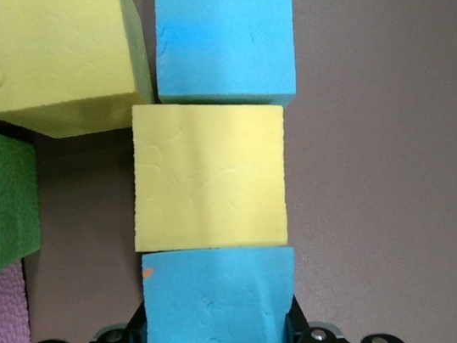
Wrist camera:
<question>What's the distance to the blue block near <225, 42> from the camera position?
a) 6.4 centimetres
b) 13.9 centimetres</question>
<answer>b</answer>
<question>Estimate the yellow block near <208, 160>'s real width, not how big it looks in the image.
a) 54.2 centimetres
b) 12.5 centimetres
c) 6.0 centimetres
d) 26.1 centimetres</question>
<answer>c</answer>
